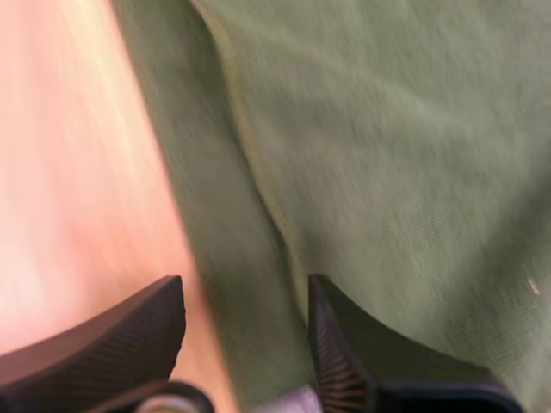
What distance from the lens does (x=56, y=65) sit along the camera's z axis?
124mm

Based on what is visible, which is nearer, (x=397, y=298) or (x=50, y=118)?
(x=50, y=118)

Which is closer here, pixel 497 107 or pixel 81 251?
pixel 81 251

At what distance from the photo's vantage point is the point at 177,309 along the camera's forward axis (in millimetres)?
110

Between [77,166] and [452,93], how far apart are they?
0.18 m

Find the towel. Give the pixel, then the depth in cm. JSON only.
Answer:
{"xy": [387, 155], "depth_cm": 15.8}

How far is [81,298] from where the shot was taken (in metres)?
0.12

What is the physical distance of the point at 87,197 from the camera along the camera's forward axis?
122 mm

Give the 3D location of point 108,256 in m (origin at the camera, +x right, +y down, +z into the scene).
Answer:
(-0.063, 0.019, 0.121)

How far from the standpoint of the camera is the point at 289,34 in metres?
0.15

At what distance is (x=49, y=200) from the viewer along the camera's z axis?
118mm

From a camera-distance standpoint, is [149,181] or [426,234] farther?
[426,234]

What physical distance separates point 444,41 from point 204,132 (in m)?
0.14

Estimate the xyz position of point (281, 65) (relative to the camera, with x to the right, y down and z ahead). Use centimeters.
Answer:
(0.0, -6.2, 14.8)

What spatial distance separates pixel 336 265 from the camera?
140mm

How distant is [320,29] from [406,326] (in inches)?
5.63

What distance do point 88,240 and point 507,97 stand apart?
0.754 feet

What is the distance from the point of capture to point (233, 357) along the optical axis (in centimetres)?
13.0
